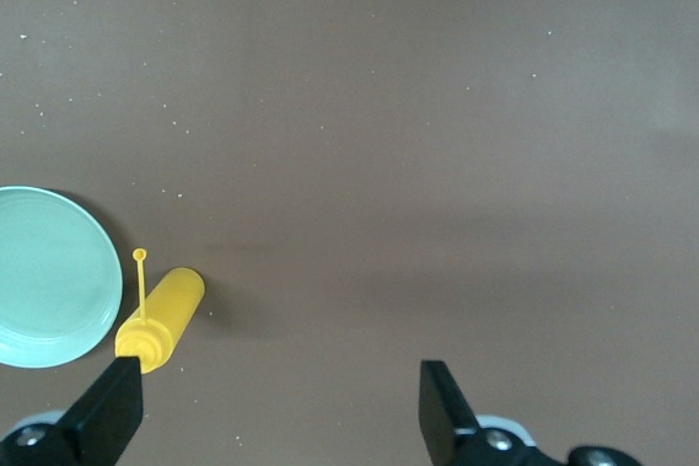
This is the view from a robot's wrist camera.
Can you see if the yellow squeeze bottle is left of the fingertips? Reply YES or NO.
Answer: YES
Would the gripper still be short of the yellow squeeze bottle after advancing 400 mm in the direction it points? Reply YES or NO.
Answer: NO
